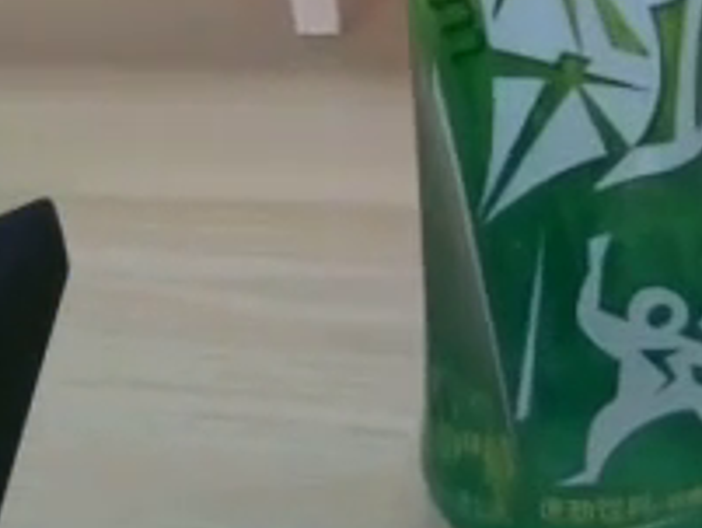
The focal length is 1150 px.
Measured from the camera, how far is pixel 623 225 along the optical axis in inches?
6.28

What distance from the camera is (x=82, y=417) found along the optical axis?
28.0 cm

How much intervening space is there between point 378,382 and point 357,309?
2.9 centimetres

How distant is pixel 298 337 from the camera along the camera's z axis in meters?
0.292

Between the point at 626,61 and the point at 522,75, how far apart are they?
1.4 centimetres

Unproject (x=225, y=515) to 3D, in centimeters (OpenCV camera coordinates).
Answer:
(-2.7, 5.4, 24.8)

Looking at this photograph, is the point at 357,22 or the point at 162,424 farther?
the point at 357,22

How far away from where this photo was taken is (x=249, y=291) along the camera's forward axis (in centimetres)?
31.0

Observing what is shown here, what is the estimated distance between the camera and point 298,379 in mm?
280

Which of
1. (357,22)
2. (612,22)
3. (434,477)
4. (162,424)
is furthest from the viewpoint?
(357,22)

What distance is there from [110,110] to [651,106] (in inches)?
11.73

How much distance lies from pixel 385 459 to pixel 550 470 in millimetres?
72

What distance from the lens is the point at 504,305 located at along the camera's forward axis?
0.173 metres

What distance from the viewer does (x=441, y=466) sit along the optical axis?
0.206 m

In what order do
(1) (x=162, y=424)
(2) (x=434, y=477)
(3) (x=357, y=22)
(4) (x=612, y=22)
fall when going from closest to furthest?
(4) (x=612, y=22) < (2) (x=434, y=477) < (1) (x=162, y=424) < (3) (x=357, y=22)

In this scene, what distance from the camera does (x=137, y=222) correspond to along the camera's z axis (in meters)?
0.350

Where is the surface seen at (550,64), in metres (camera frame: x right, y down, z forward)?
(0.026, -0.026, 0.146)

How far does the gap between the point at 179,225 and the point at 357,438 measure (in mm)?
111

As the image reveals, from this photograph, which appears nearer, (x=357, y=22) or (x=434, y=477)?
(x=434, y=477)

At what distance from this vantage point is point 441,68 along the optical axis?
155 mm

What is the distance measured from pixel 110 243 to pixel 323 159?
0.233 ft

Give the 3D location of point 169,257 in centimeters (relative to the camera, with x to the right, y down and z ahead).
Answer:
(-5.1, -0.2, 33.1)
